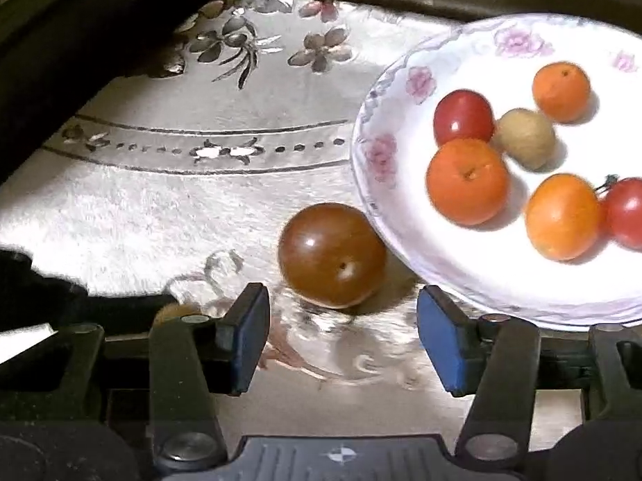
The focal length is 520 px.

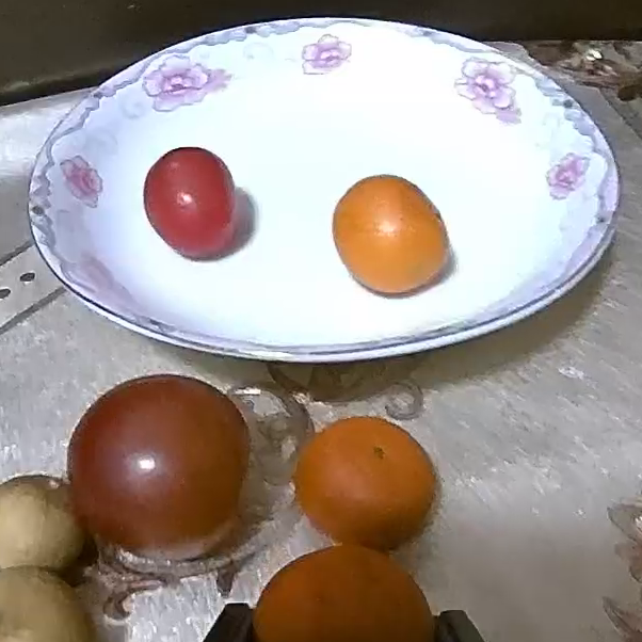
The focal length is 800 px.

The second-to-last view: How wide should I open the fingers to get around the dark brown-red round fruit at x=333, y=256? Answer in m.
about 0.038 m
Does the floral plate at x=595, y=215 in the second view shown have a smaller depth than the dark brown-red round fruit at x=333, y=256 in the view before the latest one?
no
